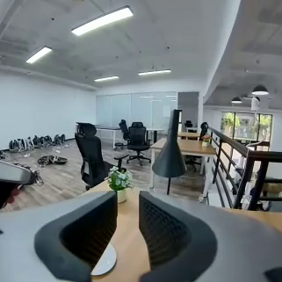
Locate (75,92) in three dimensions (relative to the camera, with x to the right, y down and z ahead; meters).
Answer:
(-3.107, -2.304, 5.590)

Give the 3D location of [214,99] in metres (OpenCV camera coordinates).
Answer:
(3.428, -1.830, 5.548)

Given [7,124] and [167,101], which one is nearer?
[7,124]

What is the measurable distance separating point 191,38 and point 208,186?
3942 mm

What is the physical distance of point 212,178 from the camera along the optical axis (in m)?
2.343

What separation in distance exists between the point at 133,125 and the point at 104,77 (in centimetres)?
298.0

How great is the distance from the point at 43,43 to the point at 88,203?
205.82 inches

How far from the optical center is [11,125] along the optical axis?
3.280 metres

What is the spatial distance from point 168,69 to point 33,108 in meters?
5.154

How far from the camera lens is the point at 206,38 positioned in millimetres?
3025

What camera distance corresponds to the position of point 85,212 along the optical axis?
67 millimetres

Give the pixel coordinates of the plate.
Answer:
(104, 260)

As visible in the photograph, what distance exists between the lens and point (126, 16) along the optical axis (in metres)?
1.493

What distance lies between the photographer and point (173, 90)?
16.780ft

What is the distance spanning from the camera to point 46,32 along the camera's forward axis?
2427 mm

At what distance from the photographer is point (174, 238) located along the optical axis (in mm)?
73

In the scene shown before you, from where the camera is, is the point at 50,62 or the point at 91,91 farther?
the point at 91,91

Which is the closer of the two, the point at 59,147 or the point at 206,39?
the point at 206,39
